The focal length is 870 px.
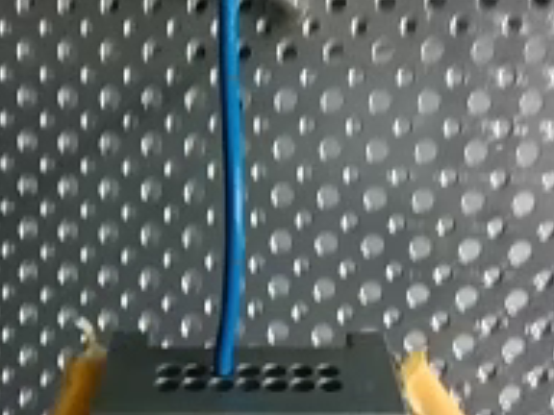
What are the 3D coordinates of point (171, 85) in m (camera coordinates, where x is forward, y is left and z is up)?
(0.384, 0.046, 0.054)

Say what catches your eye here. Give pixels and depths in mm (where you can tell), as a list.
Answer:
- blue cable (229, 180)
- connector (249, 399): 110 mm

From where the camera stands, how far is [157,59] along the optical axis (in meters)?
0.385

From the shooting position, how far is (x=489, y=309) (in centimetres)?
36.6

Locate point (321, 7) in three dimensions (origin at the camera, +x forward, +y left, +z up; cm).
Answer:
(37.0, -1.8, 8.3)

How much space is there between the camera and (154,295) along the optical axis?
392mm

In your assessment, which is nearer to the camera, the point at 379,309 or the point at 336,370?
the point at 336,370

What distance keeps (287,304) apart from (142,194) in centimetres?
8.2

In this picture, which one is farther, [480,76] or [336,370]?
[480,76]

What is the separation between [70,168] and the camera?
39.5cm

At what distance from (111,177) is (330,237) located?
0.103 meters

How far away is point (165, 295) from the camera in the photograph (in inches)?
15.39

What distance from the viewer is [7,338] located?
409 mm

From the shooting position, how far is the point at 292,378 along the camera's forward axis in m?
0.115

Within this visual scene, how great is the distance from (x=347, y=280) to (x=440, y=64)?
0.098 meters

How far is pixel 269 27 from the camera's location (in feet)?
1.238

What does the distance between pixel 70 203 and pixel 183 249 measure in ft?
0.188

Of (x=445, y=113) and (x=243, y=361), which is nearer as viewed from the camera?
(x=243, y=361)
